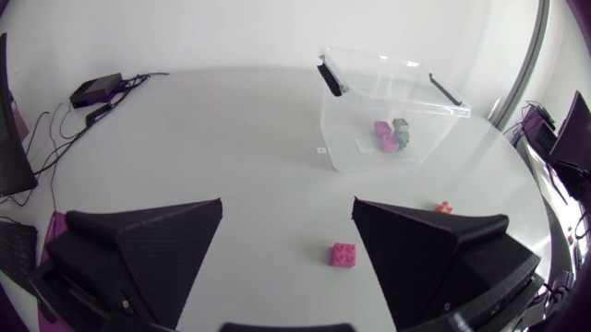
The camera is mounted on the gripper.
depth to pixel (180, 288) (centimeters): 6.5
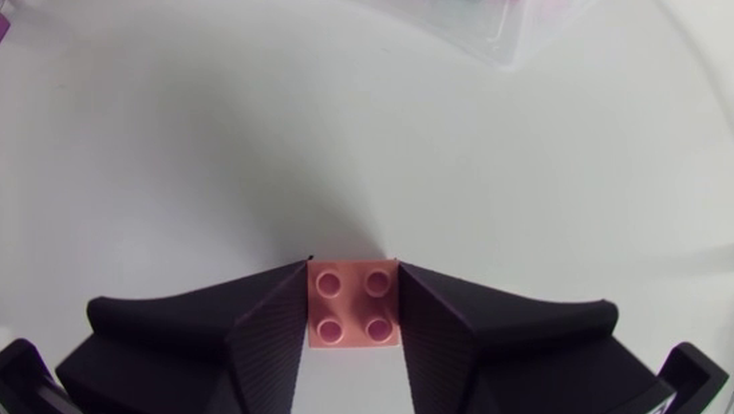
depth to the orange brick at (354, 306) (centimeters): 10.5
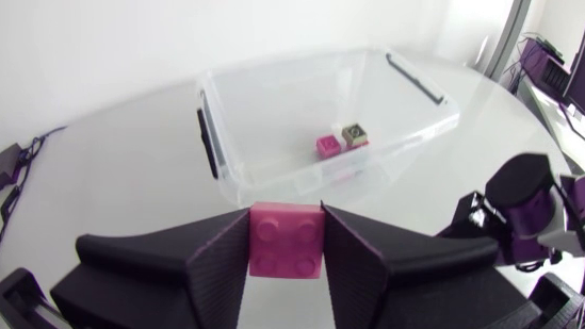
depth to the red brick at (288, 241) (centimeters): 10.1
